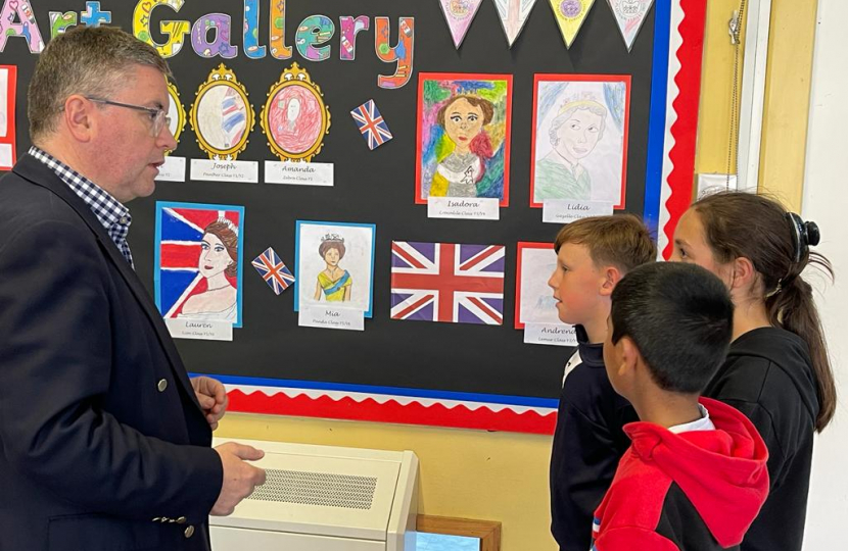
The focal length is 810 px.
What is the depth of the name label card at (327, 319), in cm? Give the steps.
Endpoints: (298, 315), (364, 320)
Actual span ≈ 17.6 cm
Span in pixels = √((364 − 298)² + (320 − 315)²) = 66 px
Depth = focal length × actual span ÷ span in pixels = 810 × 17.6 ÷ 66 = 216.0 cm
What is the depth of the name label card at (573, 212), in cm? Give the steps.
Endpoints: (542, 211), (613, 211)
Actual span ≈ 17.9 cm
Span in pixels = 613 − 542 = 71 px
Depth = focal length × actual span ÷ span in pixels = 810 × 17.9 ÷ 71 = 204.2 cm
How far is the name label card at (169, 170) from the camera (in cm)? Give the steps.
Endpoints: (158, 169), (186, 169)
Actual span ≈ 7.5 cm
Span in pixels = 186 − 158 = 28 px
Depth = focal length × actual span ÷ span in pixels = 810 × 7.5 ÷ 28 = 217.0 cm
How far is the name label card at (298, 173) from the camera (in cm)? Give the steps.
Endpoints: (264, 171), (333, 174)
Actual span ≈ 18.5 cm
Span in pixels = √((333 − 264)² + (174 − 171)²) = 69 px
Depth = focal length × actual span ÷ span in pixels = 810 × 18.5 ÷ 69 = 217.2 cm
